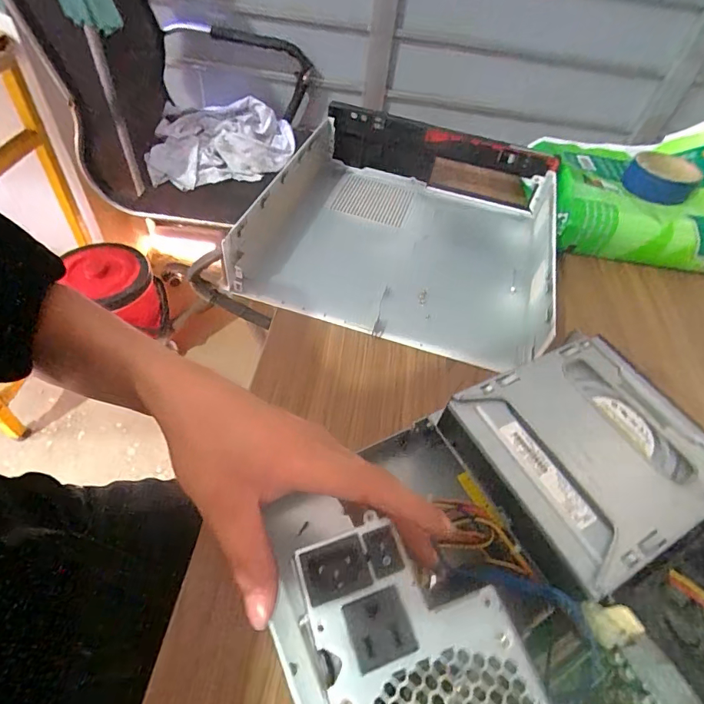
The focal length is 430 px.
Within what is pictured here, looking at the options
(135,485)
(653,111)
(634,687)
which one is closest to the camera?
(634,687)

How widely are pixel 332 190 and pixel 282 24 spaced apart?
683 millimetres

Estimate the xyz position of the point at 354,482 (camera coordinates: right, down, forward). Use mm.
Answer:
(1, 62, 205)

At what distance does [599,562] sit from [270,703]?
213 mm

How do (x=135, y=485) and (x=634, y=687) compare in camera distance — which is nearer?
(x=634, y=687)

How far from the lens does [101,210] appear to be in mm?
1373

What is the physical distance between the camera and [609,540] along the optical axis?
26.2 cm

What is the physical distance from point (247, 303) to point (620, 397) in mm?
834

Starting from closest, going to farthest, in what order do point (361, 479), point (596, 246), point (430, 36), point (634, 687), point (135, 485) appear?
1. point (361, 479)
2. point (634, 687)
3. point (135, 485)
4. point (596, 246)
5. point (430, 36)

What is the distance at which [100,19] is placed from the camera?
76.0 cm

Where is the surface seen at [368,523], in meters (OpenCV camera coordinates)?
(0.008, 0.085, 0.213)

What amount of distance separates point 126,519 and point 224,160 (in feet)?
2.71

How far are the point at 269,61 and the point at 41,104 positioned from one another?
51.2 cm

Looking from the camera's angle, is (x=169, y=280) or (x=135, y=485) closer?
(x=135, y=485)

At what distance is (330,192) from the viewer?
2.003ft

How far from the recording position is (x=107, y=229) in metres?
1.42

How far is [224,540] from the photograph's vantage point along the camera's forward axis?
8.01 inches

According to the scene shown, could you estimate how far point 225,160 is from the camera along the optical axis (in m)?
0.98

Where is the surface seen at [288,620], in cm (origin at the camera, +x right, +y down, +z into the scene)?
(-3.2, 13.5, 21.7)

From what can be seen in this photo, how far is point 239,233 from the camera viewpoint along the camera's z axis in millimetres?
439

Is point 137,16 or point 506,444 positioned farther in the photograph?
point 137,16

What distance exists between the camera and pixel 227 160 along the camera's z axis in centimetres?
98.5

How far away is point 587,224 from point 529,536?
1.455 feet
